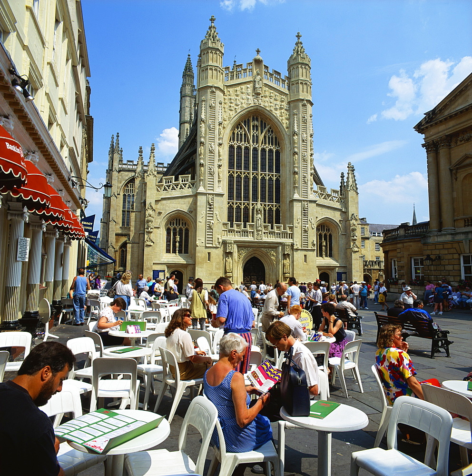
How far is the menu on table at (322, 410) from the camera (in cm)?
324.9
